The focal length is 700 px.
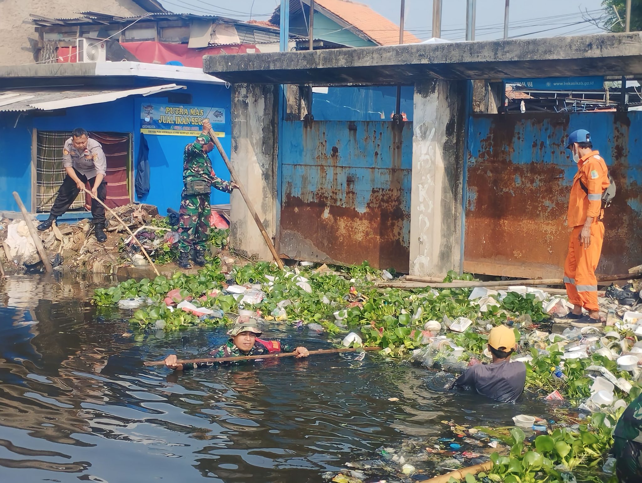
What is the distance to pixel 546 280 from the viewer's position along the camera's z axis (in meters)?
8.78

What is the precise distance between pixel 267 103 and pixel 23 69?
729 cm

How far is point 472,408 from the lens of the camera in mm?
5793

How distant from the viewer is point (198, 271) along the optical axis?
10.6 meters

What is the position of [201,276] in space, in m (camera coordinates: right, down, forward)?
(-1.72, 0.51, 10.02)

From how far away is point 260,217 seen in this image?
11.3m

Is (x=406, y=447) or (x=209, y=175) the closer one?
(x=406, y=447)

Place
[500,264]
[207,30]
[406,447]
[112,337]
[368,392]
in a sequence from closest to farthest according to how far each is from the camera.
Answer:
[406,447], [368,392], [112,337], [500,264], [207,30]

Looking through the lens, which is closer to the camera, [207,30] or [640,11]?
[640,11]

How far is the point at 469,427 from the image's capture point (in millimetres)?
5387

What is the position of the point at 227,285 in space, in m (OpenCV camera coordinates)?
(-1.35, 0.63, 10.07)

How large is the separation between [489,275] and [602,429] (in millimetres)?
5068

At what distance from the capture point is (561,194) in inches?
358

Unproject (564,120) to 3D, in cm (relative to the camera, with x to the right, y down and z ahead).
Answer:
(313, -156, 898)

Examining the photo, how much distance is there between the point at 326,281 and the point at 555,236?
124 inches

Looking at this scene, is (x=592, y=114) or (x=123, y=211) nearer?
(x=592, y=114)

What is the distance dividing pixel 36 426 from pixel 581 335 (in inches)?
205

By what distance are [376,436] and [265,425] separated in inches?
34.1

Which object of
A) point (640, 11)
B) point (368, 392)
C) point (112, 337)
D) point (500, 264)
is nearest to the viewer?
point (368, 392)

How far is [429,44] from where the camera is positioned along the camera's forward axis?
8680 millimetres

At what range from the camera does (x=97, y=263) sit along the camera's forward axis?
11883mm

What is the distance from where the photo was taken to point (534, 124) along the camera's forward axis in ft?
30.3

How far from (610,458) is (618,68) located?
16.5ft
